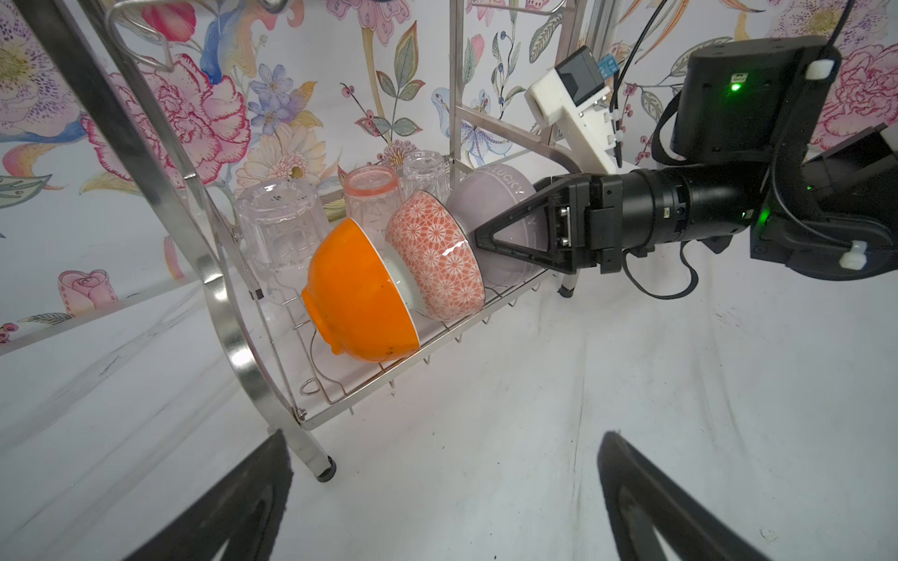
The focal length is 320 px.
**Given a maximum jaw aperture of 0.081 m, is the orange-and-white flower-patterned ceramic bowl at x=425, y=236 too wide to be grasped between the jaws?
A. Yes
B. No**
B. No

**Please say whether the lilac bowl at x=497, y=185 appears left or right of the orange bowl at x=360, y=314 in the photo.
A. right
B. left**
A. right

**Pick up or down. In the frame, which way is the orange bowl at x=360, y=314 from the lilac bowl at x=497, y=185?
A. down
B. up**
A. down

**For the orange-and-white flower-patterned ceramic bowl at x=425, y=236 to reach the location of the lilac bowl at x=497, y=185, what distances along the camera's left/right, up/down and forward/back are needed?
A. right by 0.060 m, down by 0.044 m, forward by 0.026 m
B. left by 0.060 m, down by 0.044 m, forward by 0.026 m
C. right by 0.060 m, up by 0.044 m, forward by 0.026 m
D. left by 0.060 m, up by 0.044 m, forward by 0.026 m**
C. right by 0.060 m, up by 0.044 m, forward by 0.026 m

